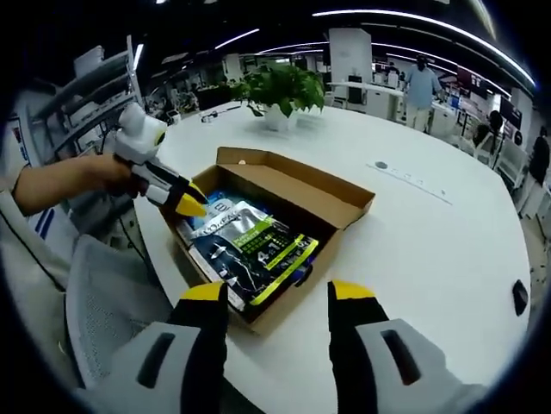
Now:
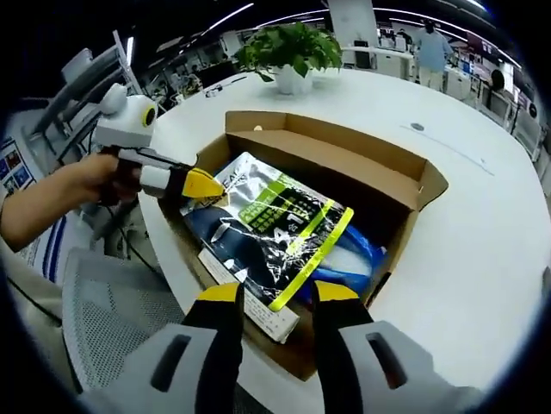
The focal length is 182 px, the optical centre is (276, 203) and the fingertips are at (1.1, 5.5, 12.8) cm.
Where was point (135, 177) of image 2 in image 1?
[142, 187]
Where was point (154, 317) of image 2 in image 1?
[145, 306]
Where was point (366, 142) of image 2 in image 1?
[328, 180]
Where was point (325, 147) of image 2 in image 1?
[294, 184]
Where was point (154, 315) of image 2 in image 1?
[145, 304]
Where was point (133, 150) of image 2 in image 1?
[143, 167]
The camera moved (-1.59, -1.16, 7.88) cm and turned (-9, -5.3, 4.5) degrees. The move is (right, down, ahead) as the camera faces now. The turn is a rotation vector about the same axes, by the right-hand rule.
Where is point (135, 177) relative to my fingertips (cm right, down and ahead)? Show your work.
Match in image 1: (142, 187)
Lens distortion: too large to triangulate
Estimated depth ≈ 15.0 cm
Right of the camera ≈ -15.1 cm
Down from the camera ≈ -2.8 cm
From the fingertips = (right, down, depth) - fingertips = (-15.1, -2.8, 15.0) - (1.1, 5.5, 12.8) = (-16.2, -8.3, 2.2) cm
Between the fingers? no
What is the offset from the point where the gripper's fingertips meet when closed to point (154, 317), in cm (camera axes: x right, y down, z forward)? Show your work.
Match in image 1: (145, 306)
Lens distortion: noticeable, but triangulation still works here
Without the rotation = (145, 306) rotated by (9, 5.3, -4.5) degrees = (183, 275)
Parallax in y = 275 - 317 = -42 px
Pixels from centre = 275 - 203 = 72 px
Depth = (focal length × move down - pixels from centre × move ahead) / parallax = (182 × (-1.16) - 72 × 7.88) / (-42) = (-211.12 - 567.36) / (-42) = -778.48 / (-42) = 18.5 cm
Right of the camera ≈ -18.3 cm
Down from the camera ≈ 17.1 cm
From the fingertips = (right, down, depth) - fingertips = (-18.3, 17.1, 18.5) - (1.1, 5.5, 12.8) = (-19.4, 11.6, 5.7) cm
Between the fingers? no
